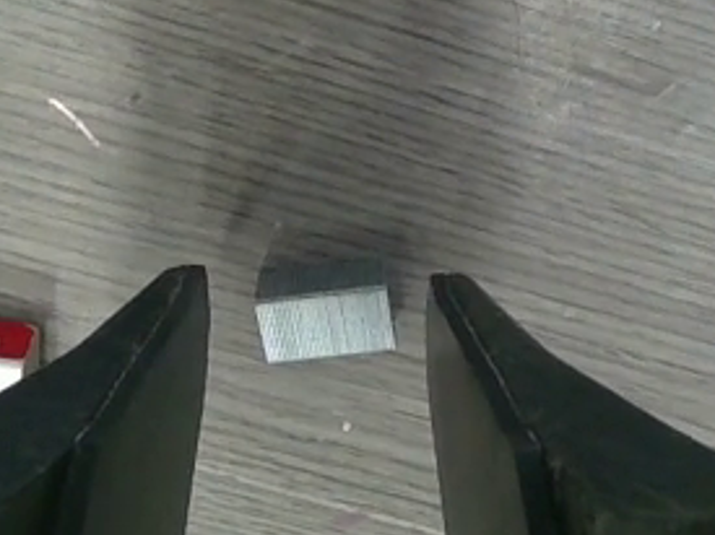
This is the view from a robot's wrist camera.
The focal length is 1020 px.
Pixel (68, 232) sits 0.158 meters from the camera.
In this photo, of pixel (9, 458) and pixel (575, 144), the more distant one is pixel (575, 144).
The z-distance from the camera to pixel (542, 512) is 0.073 meters.
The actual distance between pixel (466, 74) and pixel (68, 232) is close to 0.066 meters.
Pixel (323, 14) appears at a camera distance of 0.139 meters.
